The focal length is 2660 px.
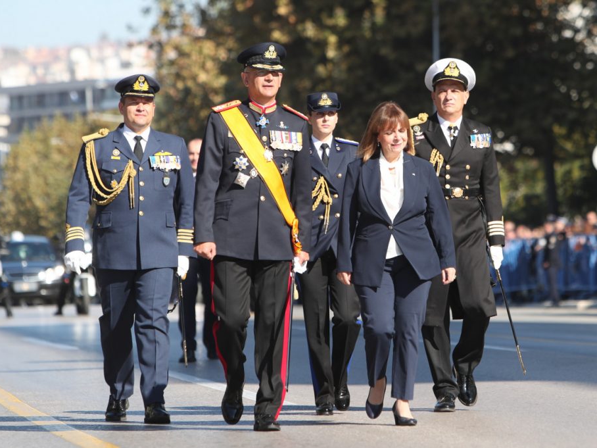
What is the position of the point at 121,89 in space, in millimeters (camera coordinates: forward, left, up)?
(16655, 1104, 839)

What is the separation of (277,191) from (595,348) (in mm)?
11066

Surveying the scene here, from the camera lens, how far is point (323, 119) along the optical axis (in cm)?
1870

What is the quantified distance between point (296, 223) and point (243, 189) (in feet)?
1.32

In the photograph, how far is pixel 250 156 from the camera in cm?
1565

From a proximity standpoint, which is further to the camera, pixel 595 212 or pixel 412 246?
pixel 595 212

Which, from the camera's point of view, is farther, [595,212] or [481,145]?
[595,212]

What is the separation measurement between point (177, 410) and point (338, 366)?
1.17 metres

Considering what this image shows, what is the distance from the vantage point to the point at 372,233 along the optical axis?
16.0 m

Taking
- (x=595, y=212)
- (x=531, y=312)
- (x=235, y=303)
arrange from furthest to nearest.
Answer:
1. (x=595, y=212)
2. (x=531, y=312)
3. (x=235, y=303)

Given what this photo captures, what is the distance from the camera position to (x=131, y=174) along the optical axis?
16624 millimetres

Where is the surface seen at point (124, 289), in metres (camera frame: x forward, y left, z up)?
(16.65, 1.09, -0.41)

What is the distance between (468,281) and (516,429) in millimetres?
1891

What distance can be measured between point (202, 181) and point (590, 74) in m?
48.3

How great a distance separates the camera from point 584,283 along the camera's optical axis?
49951mm

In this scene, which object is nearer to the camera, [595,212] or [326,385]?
[326,385]

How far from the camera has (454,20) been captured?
61934 mm

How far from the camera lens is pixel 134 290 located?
16.8 m

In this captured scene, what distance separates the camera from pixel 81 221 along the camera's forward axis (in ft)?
55.0

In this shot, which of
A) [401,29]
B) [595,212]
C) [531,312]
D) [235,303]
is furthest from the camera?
[595,212]

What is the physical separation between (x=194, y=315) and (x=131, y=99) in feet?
27.3

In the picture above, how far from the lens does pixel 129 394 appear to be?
1676cm

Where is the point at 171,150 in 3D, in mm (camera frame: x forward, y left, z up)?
(16849, 805, 466)
